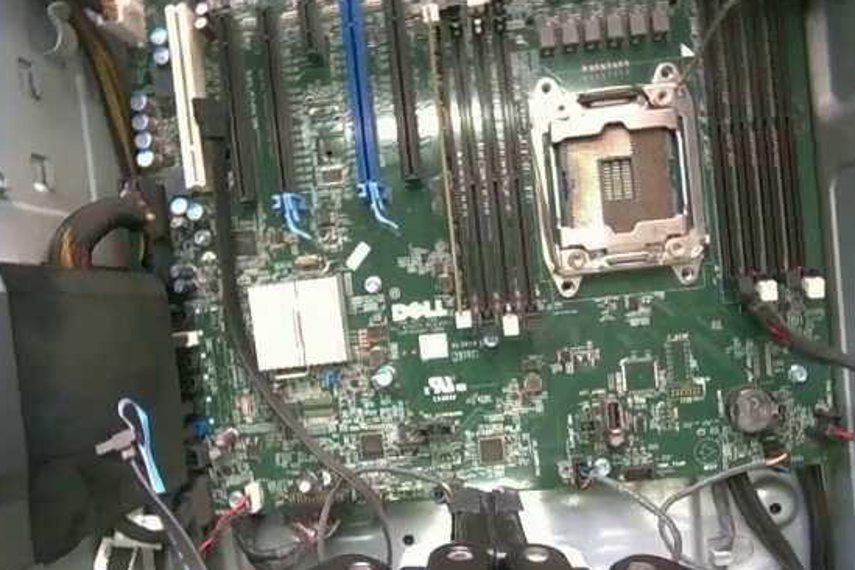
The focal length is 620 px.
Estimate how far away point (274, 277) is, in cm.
30.5
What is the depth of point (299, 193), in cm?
30.1
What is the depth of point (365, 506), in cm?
30.6
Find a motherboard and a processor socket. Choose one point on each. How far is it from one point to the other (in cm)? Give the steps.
Motherboard: pixel (514, 192), depth ≈ 29.0 cm
Processor socket: pixel (615, 148), depth ≈ 28.7 cm
Gap in the image plane ≈ 5.1 cm
Depth gap = 29.0 - 28.7 = 0.3 cm
Distance = √(gap in the image plane² + depth gap²) = √(5.1² + 0.3²) = 5.1 cm
